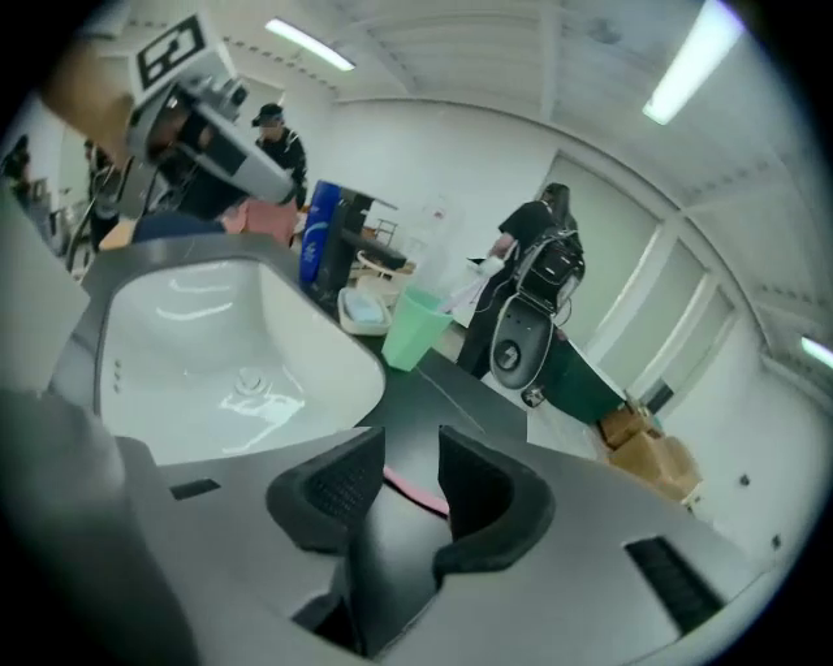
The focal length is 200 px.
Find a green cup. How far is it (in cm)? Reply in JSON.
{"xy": [414, 328], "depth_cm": 21.2}
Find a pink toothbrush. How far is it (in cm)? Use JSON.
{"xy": [421, 494], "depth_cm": 12.6}
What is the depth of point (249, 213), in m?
1.090
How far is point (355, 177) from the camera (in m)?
2.754
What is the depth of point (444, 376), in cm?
27.6
